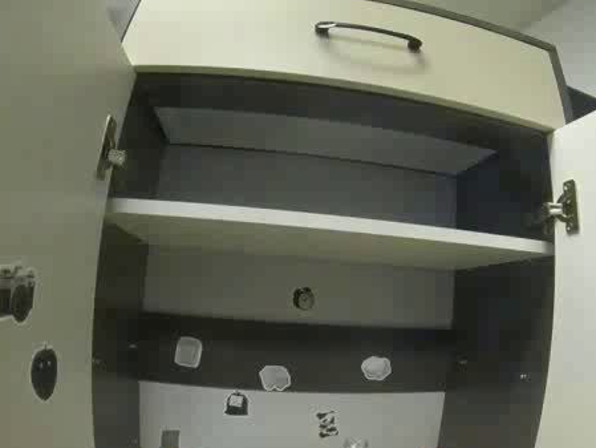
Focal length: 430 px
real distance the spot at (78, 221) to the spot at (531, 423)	50.3 cm
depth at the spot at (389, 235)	41.6 cm
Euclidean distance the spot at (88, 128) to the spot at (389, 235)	29.7 cm
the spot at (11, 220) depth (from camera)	19.0 cm
